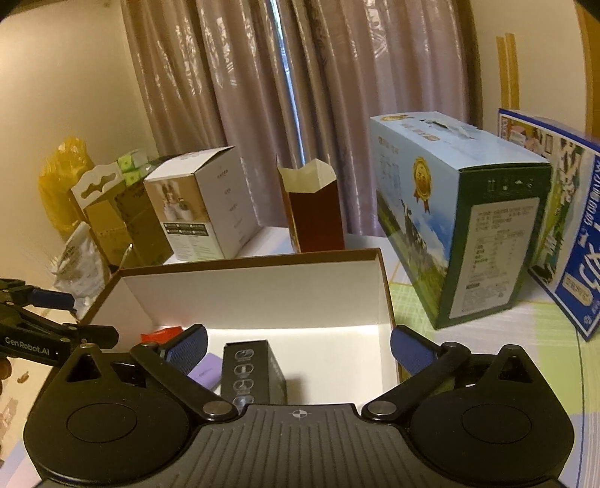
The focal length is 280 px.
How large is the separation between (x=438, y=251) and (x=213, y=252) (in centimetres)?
37.2

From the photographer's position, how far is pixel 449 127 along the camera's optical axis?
0.291m

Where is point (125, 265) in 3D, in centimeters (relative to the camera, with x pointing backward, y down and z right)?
(-100.5, 2.4, -72.3)

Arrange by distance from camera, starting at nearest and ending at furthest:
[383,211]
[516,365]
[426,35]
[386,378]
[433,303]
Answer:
[516,365]
[386,378]
[433,303]
[383,211]
[426,35]

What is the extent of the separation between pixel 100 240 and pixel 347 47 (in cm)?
134.5

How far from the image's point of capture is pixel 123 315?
33.4 centimetres

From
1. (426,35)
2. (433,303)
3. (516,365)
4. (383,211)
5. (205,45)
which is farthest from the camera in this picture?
(205,45)

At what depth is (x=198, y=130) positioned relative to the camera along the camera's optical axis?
1458 mm

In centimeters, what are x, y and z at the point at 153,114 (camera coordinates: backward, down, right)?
(-145.5, -93.6, -93.9)

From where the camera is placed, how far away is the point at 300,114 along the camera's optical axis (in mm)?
1154

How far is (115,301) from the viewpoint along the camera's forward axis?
1.060ft

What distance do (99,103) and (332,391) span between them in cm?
192.0

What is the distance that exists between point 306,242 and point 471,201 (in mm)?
234

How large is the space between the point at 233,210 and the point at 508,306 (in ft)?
1.543

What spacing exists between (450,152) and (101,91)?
6.315ft

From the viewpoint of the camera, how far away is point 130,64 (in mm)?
1293

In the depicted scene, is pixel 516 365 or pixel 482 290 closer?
pixel 516 365

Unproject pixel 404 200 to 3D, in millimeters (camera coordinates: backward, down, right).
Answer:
(-344, -78, 138)

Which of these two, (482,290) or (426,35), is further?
(426,35)

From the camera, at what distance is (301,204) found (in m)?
0.357

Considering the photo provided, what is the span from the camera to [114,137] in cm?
137.5

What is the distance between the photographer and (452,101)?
89.3cm

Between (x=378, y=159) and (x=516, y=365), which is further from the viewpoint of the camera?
(x=378, y=159)
